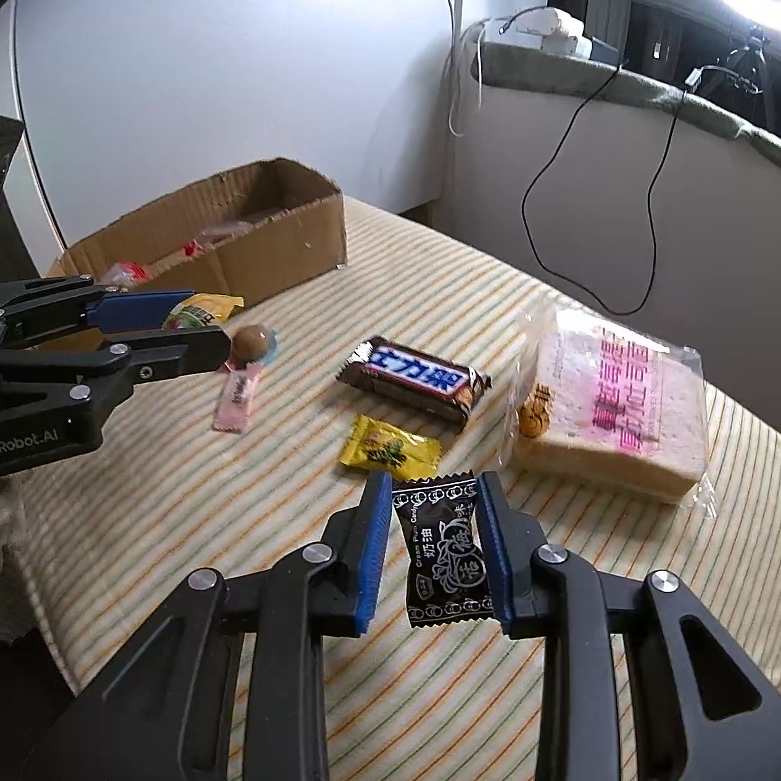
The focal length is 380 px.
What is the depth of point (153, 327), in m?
0.146
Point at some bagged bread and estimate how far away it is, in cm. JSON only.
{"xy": [606, 400], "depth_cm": 17.0}
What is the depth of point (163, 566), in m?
0.136
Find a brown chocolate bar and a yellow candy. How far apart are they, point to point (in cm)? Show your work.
Brown chocolate bar: at (424, 381), depth: about 19.4 cm
Yellow candy: at (376, 445), depth: about 18.0 cm
Offset in the image plane: about 3.8 cm
Depth offset = 19.4 - 18.0 = 1.4 cm
Total distance = sqrt(offset in the image plane^2 + depth offset^2) = sqrt(3.8^2 + 1.4^2) = 4.0 cm
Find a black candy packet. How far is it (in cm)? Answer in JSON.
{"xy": [448, 584], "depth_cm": 9.7}
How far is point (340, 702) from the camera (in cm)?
10.9
